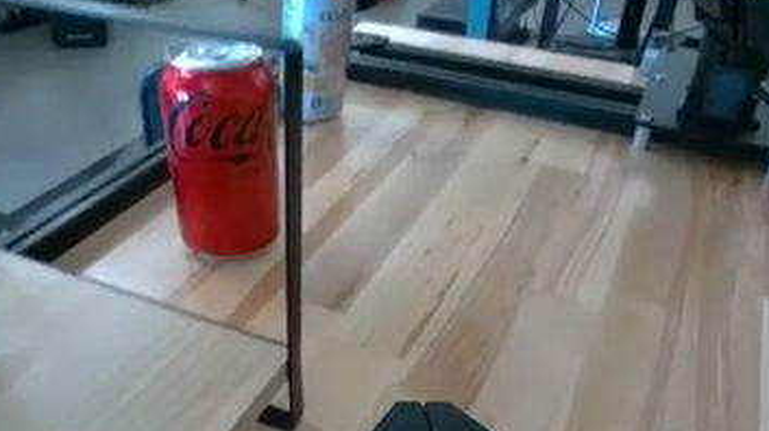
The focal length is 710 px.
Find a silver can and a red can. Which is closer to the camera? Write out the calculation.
Silver can: pixel (330, 22), depth ~ 56.7 cm
Red can: pixel (218, 81), depth ~ 38.3 cm
Compare the depths: 38.3 < 56.7
Closer to the camera: red can
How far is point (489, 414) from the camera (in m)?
0.349
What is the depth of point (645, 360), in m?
0.385
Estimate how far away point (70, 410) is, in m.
0.282
